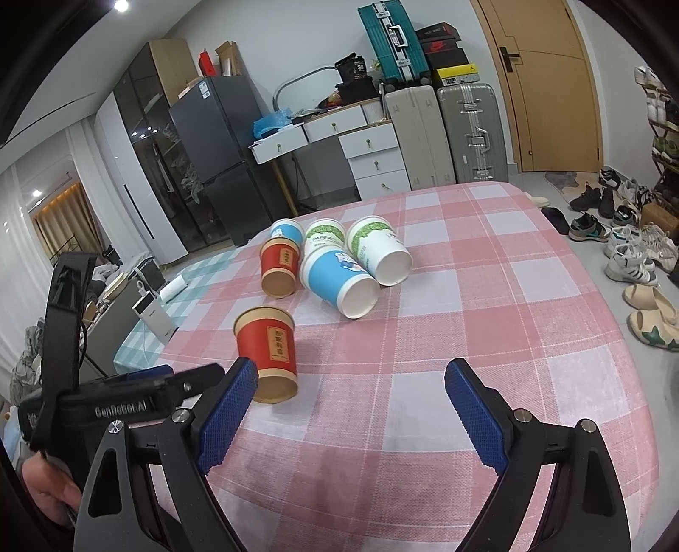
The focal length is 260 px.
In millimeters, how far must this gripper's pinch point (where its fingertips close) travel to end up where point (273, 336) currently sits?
105

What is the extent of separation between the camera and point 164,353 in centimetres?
41.4

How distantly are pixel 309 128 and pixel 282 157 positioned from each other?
853mm

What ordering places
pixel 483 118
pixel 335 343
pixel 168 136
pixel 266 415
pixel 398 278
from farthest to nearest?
1. pixel 168 136
2. pixel 483 118
3. pixel 398 278
4. pixel 335 343
5. pixel 266 415

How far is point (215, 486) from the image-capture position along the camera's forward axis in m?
0.190

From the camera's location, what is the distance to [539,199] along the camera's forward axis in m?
1.478

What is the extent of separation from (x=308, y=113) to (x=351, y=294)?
2.053 metres

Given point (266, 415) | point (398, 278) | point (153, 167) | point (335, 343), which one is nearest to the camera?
point (266, 415)

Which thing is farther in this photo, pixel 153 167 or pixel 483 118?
pixel 153 167

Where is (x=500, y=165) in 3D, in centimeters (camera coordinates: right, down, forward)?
(106.1, -89.8, 146.4)

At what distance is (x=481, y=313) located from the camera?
0.277 metres

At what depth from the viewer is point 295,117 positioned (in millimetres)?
1722

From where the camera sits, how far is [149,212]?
9.695 feet

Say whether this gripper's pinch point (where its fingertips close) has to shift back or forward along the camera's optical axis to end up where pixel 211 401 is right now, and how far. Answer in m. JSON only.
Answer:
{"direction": "back", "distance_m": 0.054}

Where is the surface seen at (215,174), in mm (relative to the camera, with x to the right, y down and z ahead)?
(-1357, -1190, 2182)

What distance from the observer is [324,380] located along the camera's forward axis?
0.900 feet

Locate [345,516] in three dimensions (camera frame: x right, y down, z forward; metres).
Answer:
(-0.004, 0.181, 0.152)

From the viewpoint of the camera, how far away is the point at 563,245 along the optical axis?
309 mm

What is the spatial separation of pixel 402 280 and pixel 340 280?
0.333ft

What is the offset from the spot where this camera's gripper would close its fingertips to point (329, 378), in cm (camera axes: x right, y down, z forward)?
(-2.4, 5.7, 14.7)

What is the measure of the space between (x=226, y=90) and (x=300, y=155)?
41.99 inches

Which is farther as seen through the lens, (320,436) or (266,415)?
(266,415)

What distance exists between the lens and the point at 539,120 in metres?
1.692

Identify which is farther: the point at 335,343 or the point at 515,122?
the point at 515,122

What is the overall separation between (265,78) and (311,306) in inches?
107.55

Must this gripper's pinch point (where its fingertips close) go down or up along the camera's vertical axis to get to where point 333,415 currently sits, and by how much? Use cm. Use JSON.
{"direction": "down", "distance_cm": 8.5}

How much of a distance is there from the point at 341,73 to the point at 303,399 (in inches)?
79.18
